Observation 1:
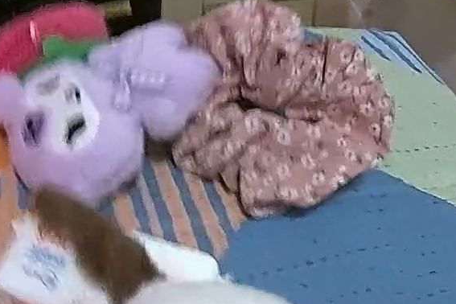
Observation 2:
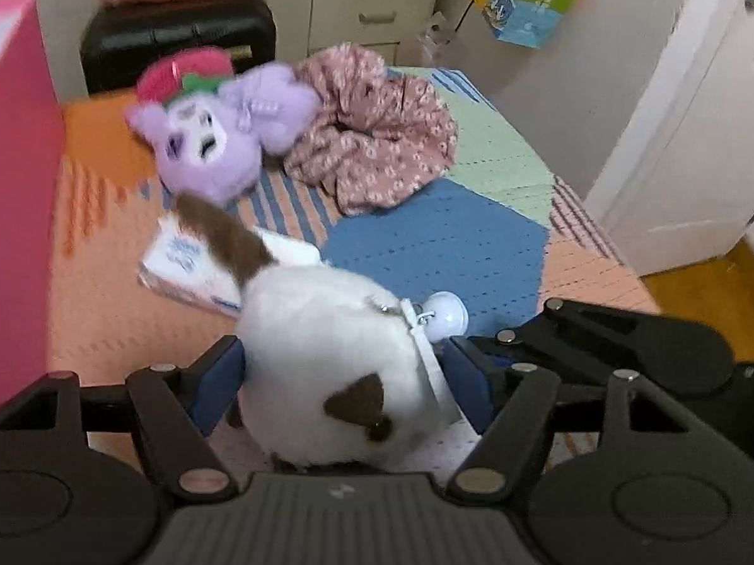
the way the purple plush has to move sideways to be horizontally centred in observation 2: right.
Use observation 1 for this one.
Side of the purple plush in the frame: left.
